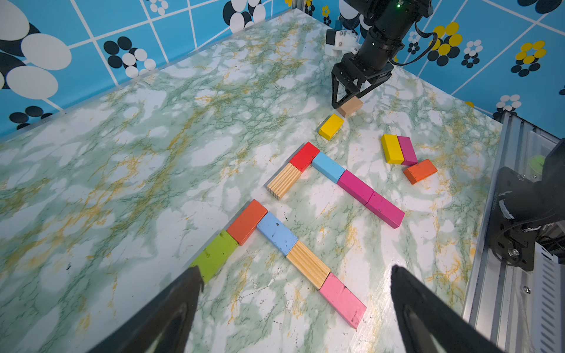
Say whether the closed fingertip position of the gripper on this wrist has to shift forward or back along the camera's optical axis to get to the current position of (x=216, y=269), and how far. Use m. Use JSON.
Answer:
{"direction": "forward", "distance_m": 0.168}

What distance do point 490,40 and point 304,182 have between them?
0.589 meters

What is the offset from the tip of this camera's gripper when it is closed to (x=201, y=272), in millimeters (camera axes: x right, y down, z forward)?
(-118, 81, 164)

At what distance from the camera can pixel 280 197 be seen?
33.1 centimetres

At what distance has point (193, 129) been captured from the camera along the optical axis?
1.266 feet

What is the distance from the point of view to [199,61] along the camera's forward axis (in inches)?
19.23

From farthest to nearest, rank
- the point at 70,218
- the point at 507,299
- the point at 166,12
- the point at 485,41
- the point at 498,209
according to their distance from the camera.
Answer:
the point at 485,41, the point at 166,12, the point at 498,209, the point at 507,299, the point at 70,218

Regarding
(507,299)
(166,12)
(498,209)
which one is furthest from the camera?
(166,12)

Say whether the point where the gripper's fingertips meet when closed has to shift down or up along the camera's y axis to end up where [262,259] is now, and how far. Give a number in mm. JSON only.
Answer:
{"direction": "down", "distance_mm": 79}

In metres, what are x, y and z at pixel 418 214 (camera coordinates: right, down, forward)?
(0.229, 0.084, 0.358)

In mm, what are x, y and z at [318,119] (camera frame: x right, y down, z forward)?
(59, -94, 441)

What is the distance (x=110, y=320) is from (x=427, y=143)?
60.4 centimetres

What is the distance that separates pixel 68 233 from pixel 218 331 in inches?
9.62

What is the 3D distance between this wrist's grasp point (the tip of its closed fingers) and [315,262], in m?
0.207

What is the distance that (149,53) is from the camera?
455 millimetres

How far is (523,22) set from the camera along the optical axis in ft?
1.465

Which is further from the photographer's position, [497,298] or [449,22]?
[449,22]

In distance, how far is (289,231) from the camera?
0.299 meters

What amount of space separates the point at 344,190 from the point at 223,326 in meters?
0.259

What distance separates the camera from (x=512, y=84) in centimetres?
52.1

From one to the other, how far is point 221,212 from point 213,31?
0.484m

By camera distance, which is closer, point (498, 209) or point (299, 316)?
point (299, 316)

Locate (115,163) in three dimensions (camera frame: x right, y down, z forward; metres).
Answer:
(-0.296, -0.002, 0.332)

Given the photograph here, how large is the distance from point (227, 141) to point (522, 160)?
669 mm

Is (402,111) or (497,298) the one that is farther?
(402,111)

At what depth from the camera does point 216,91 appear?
445mm

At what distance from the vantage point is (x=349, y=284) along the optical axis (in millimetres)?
288
